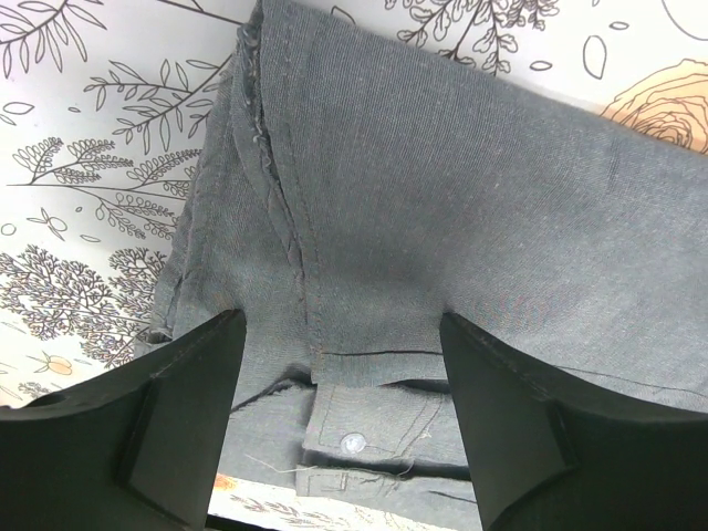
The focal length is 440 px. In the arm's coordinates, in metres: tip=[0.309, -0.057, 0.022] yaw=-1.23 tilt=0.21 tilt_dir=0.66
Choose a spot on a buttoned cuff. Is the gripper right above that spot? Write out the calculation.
Buttoned cuff: at (352, 440)
Spot straight below the gripper: (341, 321)
Gap right in the picture: about 0.005 m
Gap up in the picture: about -0.076 m
Picture right, in the arm's axes = (cos(yaw), sin(yaw)) = (cos(-1.23), sin(-1.23)) = (0.334, -0.942)
Picture up, in the arm's axes = (-sin(yaw), cos(yaw)) = (0.942, 0.334)
Move = gap right * picture right + gap up * picture up = 0.005 * (0.334, -0.942) + (-0.076) * (0.942, 0.334) = (-0.070, -0.030) m
Target = tip + move = (0.309, -0.057) + (-0.070, -0.030) = (0.239, -0.087) m
Length of the move = sqrt((-0.070)^2 + (-0.030)^2) = 0.076 m
Lined up (within 0.02 m)? 0.076 >= 0.02, so no
